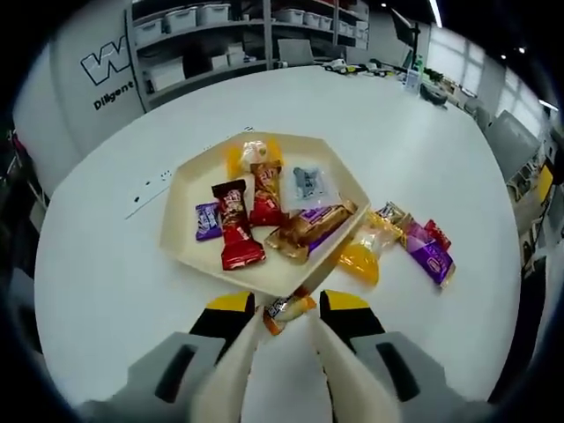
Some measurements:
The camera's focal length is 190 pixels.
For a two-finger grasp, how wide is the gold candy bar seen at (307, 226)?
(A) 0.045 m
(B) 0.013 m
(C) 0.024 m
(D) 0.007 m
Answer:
(C) 0.024 m
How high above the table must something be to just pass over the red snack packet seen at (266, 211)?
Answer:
0.020 m
